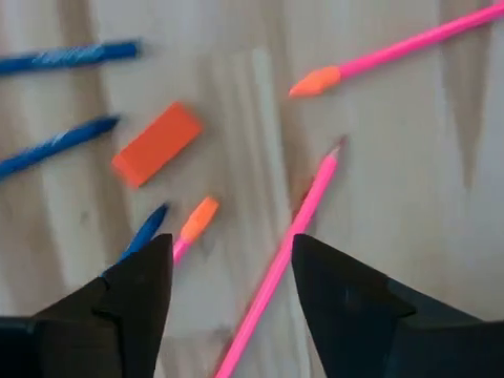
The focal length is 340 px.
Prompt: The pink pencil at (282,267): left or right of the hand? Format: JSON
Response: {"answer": "right"}

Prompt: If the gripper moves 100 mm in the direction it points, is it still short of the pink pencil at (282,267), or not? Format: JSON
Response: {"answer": false}

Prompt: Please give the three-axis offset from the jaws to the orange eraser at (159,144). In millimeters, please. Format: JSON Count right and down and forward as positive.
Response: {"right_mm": -37, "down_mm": -17, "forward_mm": 85}

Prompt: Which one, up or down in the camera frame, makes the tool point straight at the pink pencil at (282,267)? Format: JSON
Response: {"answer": "down"}

